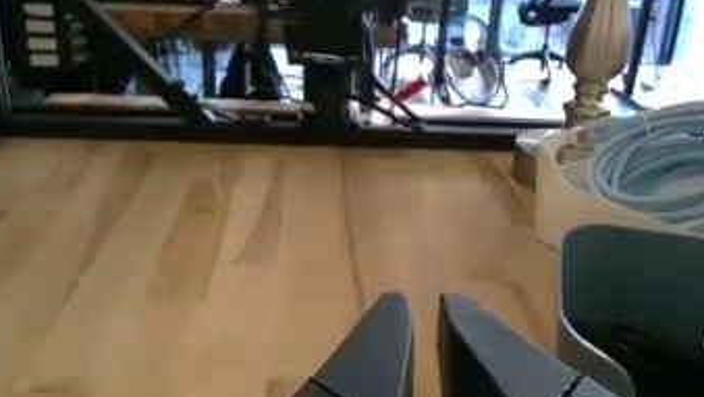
How long would a straight line from the surface at [40, 314] to the surface at [106, 38] be?
38.6 centimeters
Between the surface at [136, 30] and the surface at [399, 316], which is nearer the lens?
The surface at [399, 316]
Give the 3D distance separating the surface at [289, 316] and the surface at [136, 30].
146.5 centimeters
Estimate how far from the lens the surface at [106, 38] is.
71.5 centimeters
What distance is there between the surface at [77, 111] and the surface at [109, 142]?
8.6 centimeters
What's the z-distance of the surface at [289, 316] from the camera?
43.1 centimeters
Does the surface at [109, 142] or the surface at [40, 314] sit farther from the camera?
The surface at [109, 142]
How far from the camera would you say the surface at [77, 111] is?
76.9 centimeters
